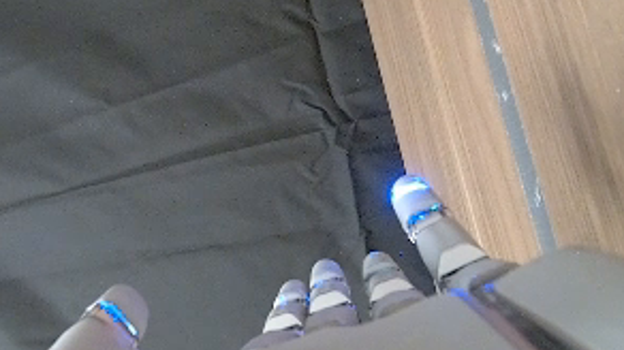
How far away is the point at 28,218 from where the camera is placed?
59.5 centimetres

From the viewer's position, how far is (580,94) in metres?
0.214

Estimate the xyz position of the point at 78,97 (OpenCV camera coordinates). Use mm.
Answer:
(-318, -98, 603)

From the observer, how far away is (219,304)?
585 mm

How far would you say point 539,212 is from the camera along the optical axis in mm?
266

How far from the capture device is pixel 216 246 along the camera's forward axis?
589 millimetres

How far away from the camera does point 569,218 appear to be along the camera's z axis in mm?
240

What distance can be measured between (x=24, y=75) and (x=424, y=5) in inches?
20.91

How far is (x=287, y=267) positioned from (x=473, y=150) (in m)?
0.306

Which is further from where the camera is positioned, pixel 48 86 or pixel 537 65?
pixel 48 86

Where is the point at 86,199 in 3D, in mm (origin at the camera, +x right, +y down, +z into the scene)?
(-305, 30, 595)

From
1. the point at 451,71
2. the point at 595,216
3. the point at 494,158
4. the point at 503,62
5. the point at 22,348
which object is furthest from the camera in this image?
the point at 22,348

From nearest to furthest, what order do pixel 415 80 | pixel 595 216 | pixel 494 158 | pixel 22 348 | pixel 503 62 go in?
pixel 595 216 < pixel 503 62 < pixel 494 158 < pixel 415 80 < pixel 22 348

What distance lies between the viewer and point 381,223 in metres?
0.583

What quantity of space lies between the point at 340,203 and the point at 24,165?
0.432 metres

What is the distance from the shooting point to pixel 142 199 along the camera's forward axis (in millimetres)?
594

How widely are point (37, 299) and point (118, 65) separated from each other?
31.8 centimetres

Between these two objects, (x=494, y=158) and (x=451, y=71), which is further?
(x=451, y=71)

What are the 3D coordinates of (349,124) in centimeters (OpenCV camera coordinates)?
(3.9, -5.3, 59.1)

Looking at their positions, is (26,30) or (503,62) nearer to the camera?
(503,62)

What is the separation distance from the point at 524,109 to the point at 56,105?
569 millimetres

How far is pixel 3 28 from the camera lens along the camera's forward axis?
0.611 m

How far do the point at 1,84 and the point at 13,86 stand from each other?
0.021 meters
